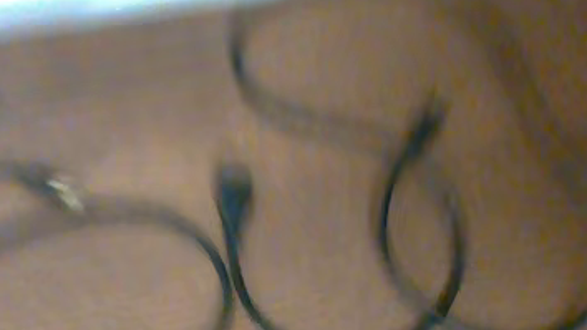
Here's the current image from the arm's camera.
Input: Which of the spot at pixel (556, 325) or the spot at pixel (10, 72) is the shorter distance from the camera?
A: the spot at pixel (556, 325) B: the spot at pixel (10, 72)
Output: A
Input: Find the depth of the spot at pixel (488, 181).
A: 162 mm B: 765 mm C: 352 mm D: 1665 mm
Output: C
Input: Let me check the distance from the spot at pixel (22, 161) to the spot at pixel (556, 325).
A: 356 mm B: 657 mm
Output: A
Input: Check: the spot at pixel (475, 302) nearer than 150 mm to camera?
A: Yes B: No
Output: B
